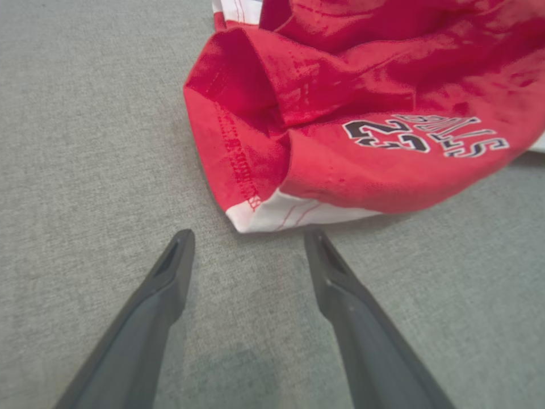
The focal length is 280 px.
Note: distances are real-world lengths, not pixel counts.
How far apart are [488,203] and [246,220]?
5.81 inches

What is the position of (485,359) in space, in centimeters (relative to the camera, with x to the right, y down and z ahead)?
(9.3, 6.8, 12.6)

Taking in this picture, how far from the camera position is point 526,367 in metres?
0.130

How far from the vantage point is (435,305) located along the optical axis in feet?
0.428

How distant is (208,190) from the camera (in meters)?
0.127

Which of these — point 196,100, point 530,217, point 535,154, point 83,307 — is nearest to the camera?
point 83,307

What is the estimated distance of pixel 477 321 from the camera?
0.133m

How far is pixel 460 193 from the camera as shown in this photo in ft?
0.539

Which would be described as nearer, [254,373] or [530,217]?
[254,373]

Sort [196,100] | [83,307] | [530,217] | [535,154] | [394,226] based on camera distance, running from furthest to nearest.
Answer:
[535,154] → [530,217] → [394,226] → [196,100] → [83,307]

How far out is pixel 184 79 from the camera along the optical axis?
0.161 metres

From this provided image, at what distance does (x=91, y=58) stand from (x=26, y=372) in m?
0.164

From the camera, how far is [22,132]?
0.121m

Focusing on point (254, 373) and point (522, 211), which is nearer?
point (254, 373)

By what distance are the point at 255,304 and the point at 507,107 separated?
153 millimetres

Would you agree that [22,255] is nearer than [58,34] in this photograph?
Yes

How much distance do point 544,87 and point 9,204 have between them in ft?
0.838

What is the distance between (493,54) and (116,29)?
0.232m

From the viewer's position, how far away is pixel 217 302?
108 millimetres

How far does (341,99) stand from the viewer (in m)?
0.138

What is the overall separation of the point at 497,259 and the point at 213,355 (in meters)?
0.149

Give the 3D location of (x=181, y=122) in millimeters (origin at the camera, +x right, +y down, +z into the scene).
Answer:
(-48, -42, 143)

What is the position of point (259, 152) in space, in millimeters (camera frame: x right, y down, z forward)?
(-6, -21, 113)
